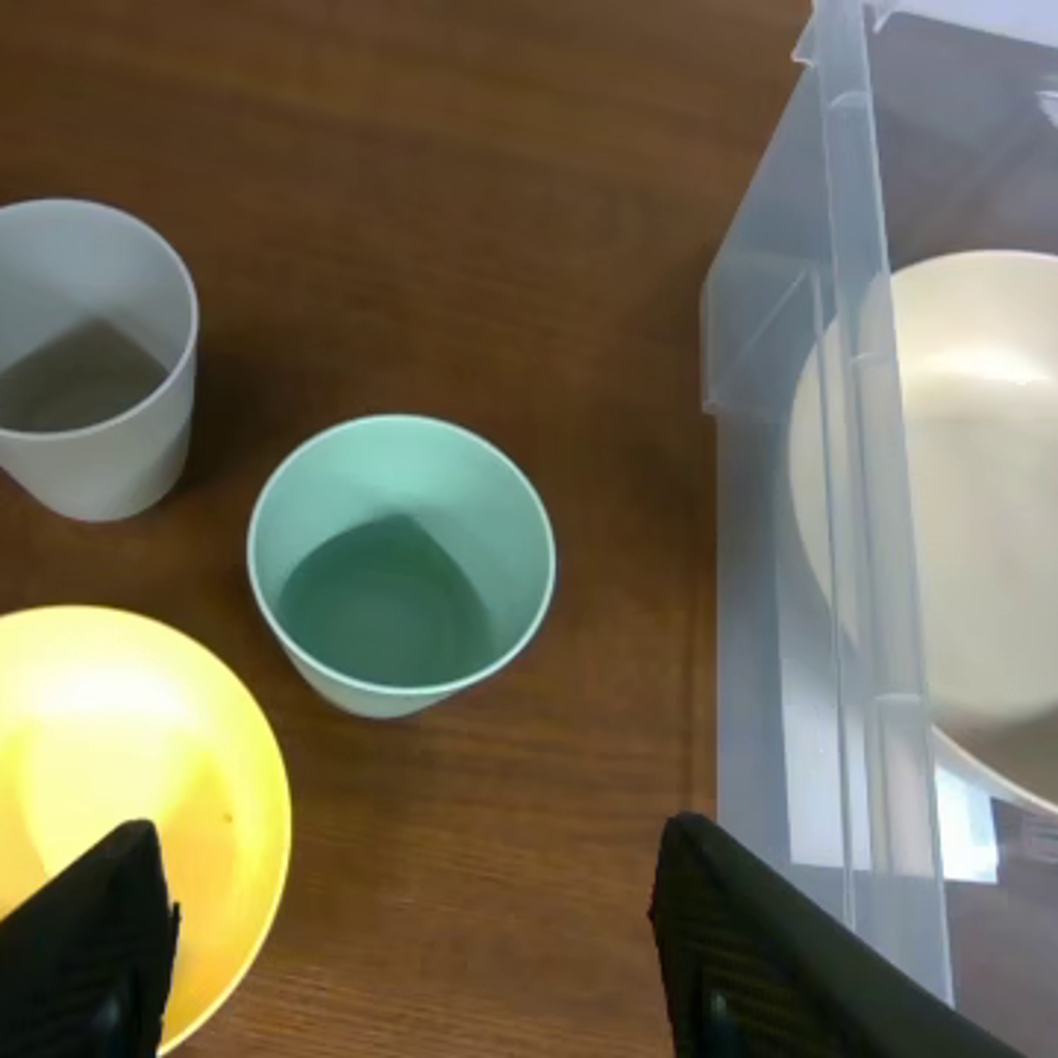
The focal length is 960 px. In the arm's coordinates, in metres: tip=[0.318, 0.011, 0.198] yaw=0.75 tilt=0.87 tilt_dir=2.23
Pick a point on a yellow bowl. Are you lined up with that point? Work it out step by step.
Yellow bowl: at (72, 724)
Going straight down, the gripper lands at: (339, 917)
Gap right in the image ≈ -0.085 m
Gap up in the image ≈ 0.054 m
Image right, in the arm's axes = (cos(yaw), sin(yaw)) = (cos(0.75), sin(0.75)) = (0.732, 0.682)
Image up, in the arm's axes = (-sin(yaw), cos(yaw)) = (-0.682, 0.732)
Move = gap right × image right + gap up × image up = -0.085 × (0.732, 0.682) + 0.054 × (-0.682, 0.732) = (-0.099, -0.018) m
Goal = tip + move = (0.318, 0.011) + (-0.099, -0.018) = (0.219, -0.007) m
Distance to move = √((-0.099)² + (-0.018)²) = 0.101 m
Lined up (within 0.02 m)? 0.101 ≥ 0.02, so no
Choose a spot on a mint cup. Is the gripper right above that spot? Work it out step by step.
Mint cup: at (404, 553)
Going straight down, the gripper lands at: (339, 917)
Gap right in the image ≈ 0.016 m
Gap up in the image ≈ 0.116 m
Image right, in the arm's axes = (cos(yaw), sin(yaw)) = (cos(0.75), sin(0.75)) = (0.732, 0.682)
Image up, in the arm's axes = (-sin(yaw), cos(yaw)) = (-0.682, 0.732)
Move = gap right × image right + gap up × image up = 0.016 × (0.732, 0.682) + 0.116 × (-0.682, 0.732) = (-0.067, 0.096) m
Goal = tip + move = (0.318, 0.011) + (-0.067, 0.096) = (0.251, 0.107) m
Distance to move = √((-0.067)² + 0.096²) = 0.117 m
Lined up (within 0.02 m)? 0.117 ≥ 0.02, so no
